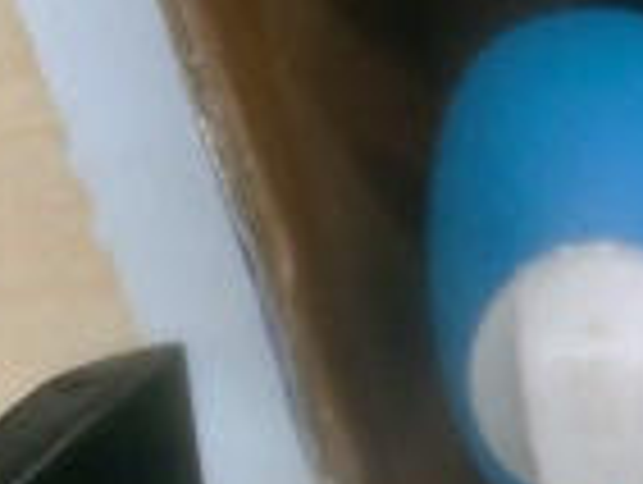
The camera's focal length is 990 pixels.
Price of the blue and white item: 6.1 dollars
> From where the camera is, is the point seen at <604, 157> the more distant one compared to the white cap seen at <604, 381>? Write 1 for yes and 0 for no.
1
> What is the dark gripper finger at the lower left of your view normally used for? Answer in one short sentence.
It is used for gripping and holding objects.
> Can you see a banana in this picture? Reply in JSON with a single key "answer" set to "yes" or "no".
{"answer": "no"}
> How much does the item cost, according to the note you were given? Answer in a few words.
6.1 dollars
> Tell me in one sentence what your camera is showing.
A blurry close-up shows a rounded blue object with a white part on the right, a brown area with a shiny edge, a pale strip beside a light tan surface, and a dark gripper finger at the lower left.
